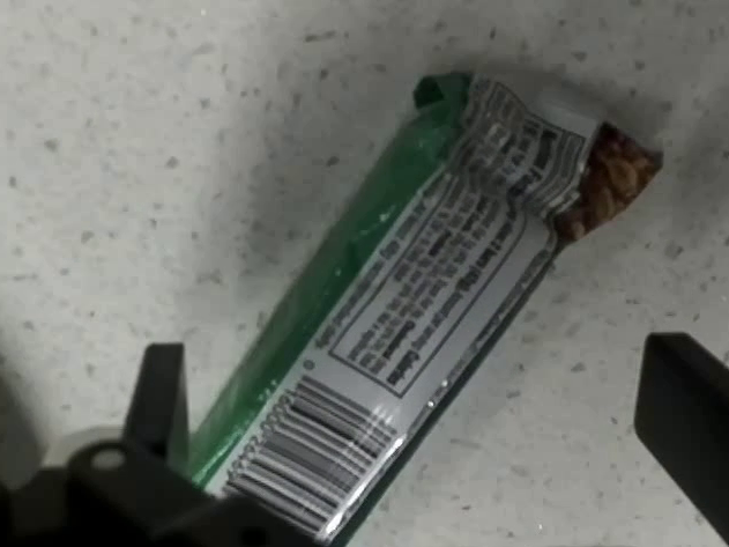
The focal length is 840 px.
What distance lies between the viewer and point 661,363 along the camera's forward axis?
0.155 metres

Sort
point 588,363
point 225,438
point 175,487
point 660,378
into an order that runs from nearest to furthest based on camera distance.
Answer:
point 175,487
point 660,378
point 225,438
point 588,363

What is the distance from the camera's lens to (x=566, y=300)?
20.8cm

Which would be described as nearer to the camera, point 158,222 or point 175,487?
point 175,487

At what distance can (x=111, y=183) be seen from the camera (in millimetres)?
176

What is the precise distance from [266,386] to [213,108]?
0.060m

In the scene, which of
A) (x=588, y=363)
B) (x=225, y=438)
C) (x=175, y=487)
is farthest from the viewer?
(x=588, y=363)

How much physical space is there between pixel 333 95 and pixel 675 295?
0.319ft

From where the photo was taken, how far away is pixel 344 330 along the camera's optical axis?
0.569 feet

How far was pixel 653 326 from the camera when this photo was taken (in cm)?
21.5

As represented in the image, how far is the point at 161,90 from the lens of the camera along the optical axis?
17.3 centimetres

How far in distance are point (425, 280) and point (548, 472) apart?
76 millimetres

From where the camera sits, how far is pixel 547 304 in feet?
0.681

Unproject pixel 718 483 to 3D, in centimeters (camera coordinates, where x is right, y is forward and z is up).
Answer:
(5.4, 14.0, -3.3)

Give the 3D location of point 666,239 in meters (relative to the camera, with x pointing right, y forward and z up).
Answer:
(0.070, 0.209, 0.008)

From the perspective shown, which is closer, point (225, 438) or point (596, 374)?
point (225, 438)

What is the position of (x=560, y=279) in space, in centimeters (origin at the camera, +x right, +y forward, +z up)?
(4.5, 20.6, -0.1)

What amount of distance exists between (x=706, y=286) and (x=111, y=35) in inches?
5.92

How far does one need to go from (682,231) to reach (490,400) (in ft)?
0.196

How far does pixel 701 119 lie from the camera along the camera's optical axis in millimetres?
202

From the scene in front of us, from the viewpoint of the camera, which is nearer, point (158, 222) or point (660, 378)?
point (660, 378)

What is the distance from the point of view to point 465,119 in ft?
0.564

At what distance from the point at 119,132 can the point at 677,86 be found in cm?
12.4
